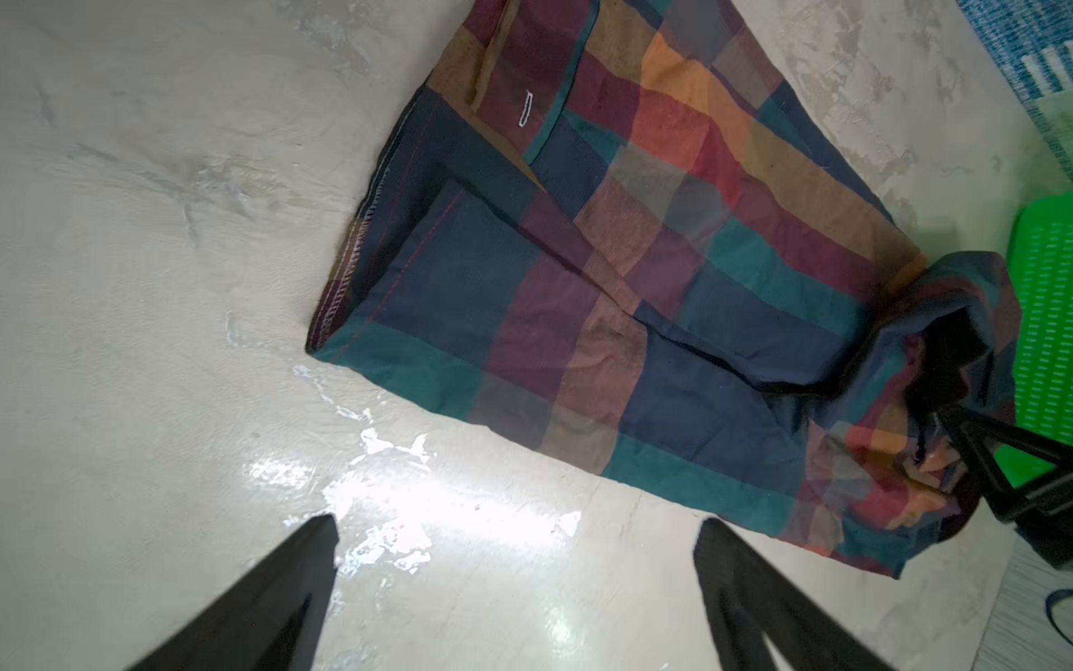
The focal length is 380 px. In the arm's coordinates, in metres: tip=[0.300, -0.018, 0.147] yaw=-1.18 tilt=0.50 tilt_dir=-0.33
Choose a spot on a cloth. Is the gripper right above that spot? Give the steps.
Cloth: at (627, 278)
Spot straight below the gripper: (434, 398)
Gap right in the picture: about 0.130 m
Gap up in the picture: about 0.066 m
Picture right, in the arm's axes = (cos(yaw), sin(yaw)) = (cos(-1.18), sin(-1.18)) = (0.381, -0.925)
Picture up, in the arm's axes = (-sin(yaw), cos(yaw)) = (0.925, 0.381)
Move = gap right * picture right + gap up * picture up = 0.130 * (0.381, -0.925) + 0.066 * (0.925, 0.381) = (0.111, -0.095) m
Goal = tip + move = (0.300, -0.018) + (0.111, -0.095) = (0.411, -0.113) m
Distance to move = sqrt(0.111^2 + (-0.095)^2) = 0.146 m
Lined up (within 0.02 m)? 0.146 >= 0.02, so no
